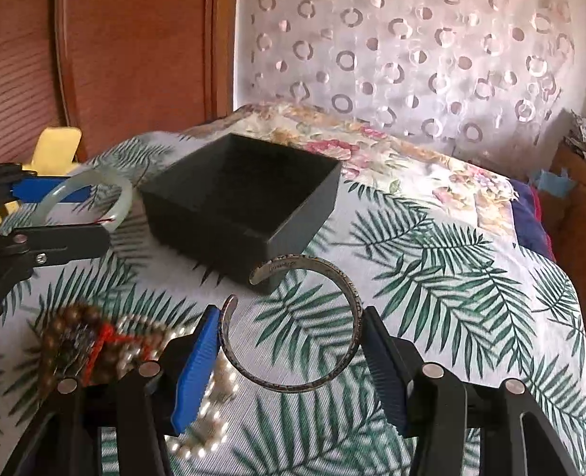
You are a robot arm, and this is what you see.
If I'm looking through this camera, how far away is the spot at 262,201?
28.5 cm.
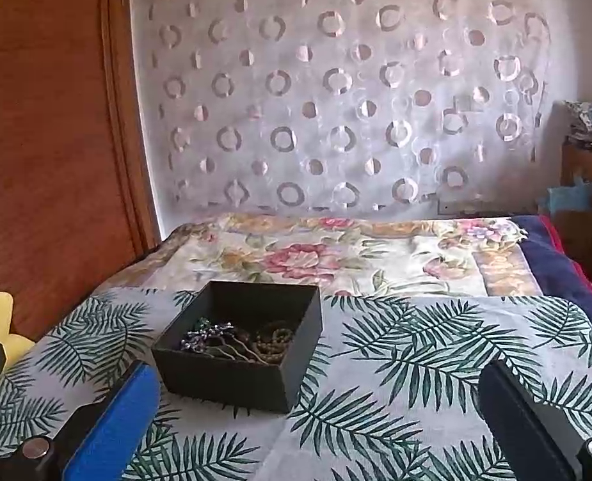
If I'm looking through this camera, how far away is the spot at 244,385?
31.1 cm.
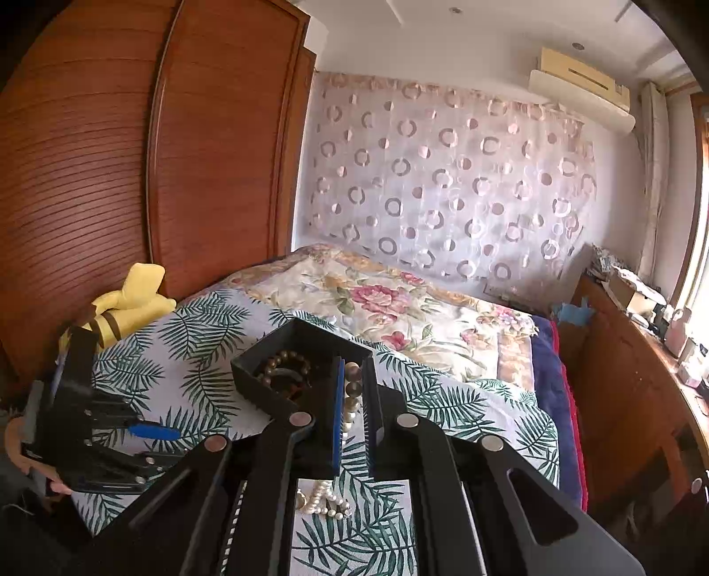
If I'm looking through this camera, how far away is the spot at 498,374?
83.1 cm.
